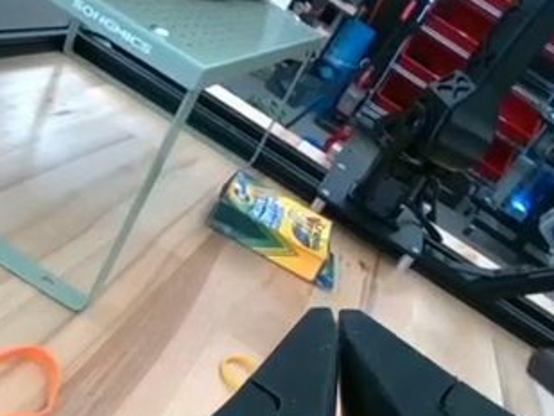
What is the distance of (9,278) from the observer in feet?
1.016

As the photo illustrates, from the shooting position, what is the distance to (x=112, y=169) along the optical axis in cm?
46.3

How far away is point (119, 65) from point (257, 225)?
0.890 feet

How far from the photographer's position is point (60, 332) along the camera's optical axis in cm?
29.6

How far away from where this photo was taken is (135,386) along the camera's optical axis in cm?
29.1

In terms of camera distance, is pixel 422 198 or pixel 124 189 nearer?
pixel 124 189

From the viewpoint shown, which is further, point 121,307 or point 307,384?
point 121,307

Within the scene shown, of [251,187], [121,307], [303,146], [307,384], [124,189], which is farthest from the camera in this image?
[303,146]

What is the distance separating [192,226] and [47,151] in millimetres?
120

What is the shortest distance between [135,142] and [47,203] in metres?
0.150

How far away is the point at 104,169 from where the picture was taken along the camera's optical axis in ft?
1.498

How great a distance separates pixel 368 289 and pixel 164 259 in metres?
0.201

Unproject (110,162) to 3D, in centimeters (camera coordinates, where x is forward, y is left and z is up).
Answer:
(47.0, 13.4, 3.6)

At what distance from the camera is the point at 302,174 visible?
2.025 ft

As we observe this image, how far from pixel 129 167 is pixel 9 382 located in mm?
246

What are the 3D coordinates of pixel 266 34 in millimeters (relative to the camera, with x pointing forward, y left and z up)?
(401, 7, 117)

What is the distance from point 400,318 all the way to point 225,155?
241 mm

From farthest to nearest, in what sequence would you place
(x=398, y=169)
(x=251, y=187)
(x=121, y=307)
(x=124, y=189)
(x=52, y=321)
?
(x=398, y=169) > (x=251, y=187) > (x=124, y=189) > (x=121, y=307) > (x=52, y=321)

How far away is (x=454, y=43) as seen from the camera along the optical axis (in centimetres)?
361.3

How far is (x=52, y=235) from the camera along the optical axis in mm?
358

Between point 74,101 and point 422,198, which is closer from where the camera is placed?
point 74,101

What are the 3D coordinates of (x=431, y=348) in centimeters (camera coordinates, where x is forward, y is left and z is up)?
(48.2, -13.0, -11.9)

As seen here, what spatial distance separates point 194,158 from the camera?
55.7 centimetres
